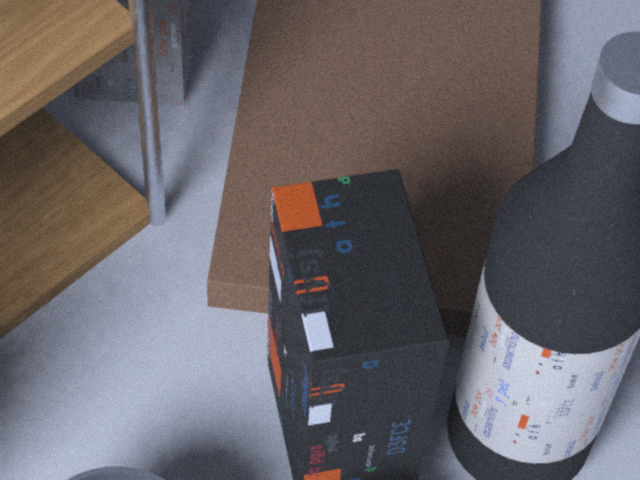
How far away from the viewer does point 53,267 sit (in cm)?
86.4

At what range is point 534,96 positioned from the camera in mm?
921

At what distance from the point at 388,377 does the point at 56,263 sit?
24.9 cm

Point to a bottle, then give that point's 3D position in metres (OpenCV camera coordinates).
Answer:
[557, 295], at (0.098, 0.023, 0.656)

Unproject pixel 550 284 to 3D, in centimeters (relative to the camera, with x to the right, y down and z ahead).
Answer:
(9.5, 1.8, 65.5)

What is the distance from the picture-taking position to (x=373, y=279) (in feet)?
2.27

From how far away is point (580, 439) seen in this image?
2.525ft

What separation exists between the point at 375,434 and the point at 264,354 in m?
0.13

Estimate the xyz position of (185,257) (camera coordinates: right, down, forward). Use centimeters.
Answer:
(-7.5, 1.0, 88.3)

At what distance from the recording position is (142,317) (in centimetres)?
86.1

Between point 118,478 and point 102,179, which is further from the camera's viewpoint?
point 102,179

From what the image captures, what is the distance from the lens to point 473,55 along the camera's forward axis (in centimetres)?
93.6

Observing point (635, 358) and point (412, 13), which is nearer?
point (635, 358)

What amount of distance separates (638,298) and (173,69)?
1.157ft

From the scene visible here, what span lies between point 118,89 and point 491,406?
12.37 inches

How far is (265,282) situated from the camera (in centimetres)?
84.5

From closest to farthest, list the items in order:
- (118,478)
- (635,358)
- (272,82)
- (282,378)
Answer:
1. (118,478)
2. (282,378)
3. (635,358)
4. (272,82)

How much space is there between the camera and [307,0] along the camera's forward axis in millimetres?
954
